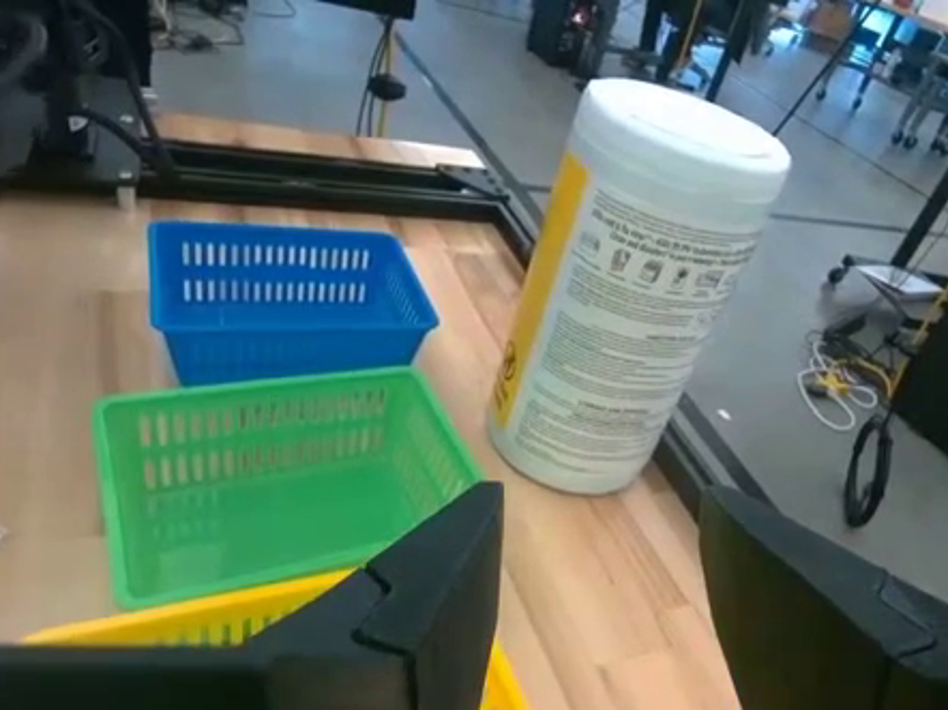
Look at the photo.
Query: Pushing the yellow bin at (219, 620) leftward: does that bring it nearer the image centre?
1) no
2) yes
Result: 1)
Query: If a marble started at the yellow bin at (219, 620) and rolled straight toward the left edge of the photo, would it cross the photo's centre line?
1) yes
2) no
Result: 2)
Query: To push the blue bin at (282, 301) off the nearer of the photo's left and right edges, which side of it do I poke, left or right?
1) left
2) right
Result: 2)
